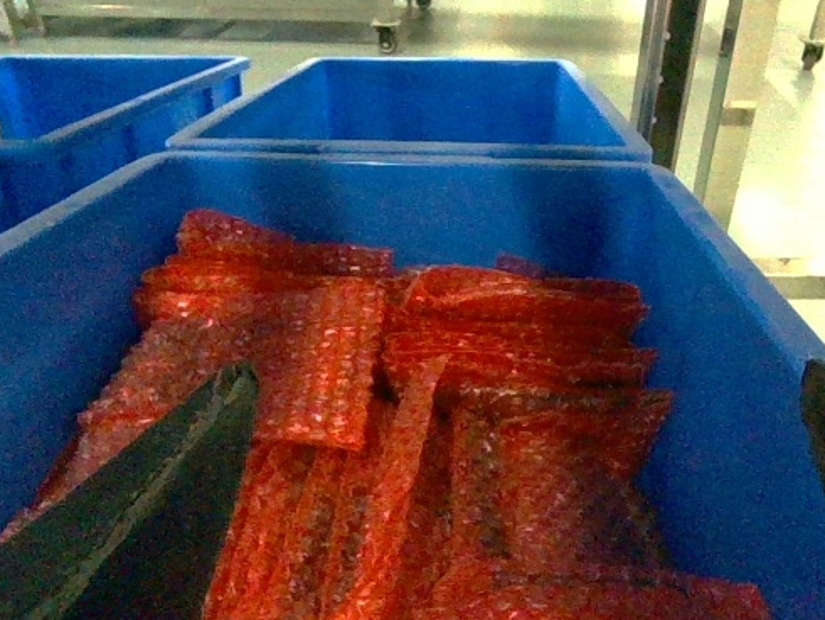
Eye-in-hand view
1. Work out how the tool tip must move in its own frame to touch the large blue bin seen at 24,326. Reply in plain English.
The hand-frame displacement from the fingertips to the large blue bin seen at 24,326 is 215 millimeters left, 120 millimeters down and 167 millimeters forward.
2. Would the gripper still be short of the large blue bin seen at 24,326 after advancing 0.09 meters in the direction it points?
yes
